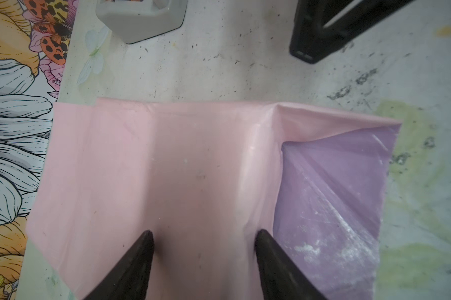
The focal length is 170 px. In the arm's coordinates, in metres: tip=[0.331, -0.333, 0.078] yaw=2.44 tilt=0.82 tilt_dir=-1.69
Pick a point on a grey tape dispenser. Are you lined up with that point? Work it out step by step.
Grey tape dispenser: at (141, 20)
Where the gripper would land, going straight down: (204, 242)
Offset right in the image ≈ -0.106 m
Offset up in the image ≈ 0.215 m
Image right, in the arm's axes = (cos(yaw), sin(yaw)) = (cos(2.44), sin(2.44)) = (-0.764, 0.645)
Image up, in the arm's axes = (-sin(yaw), cos(yaw)) = (-0.645, -0.764)
Move = offset right · image right + offset up · image up = -0.106 · (-0.764, 0.645) + 0.215 · (-0.645, -0.764) = (-0.058, -0.233) m
New position = tip + move = (0.331, -0.333) + (-0.058, -0.233) = (0.273, -0.566) m
Length of the move = √((-0.058)² + (-0.233)²) = 0.240 m
Lined up (within 0.02 m)? 0.240 ≥ 0.02, so no
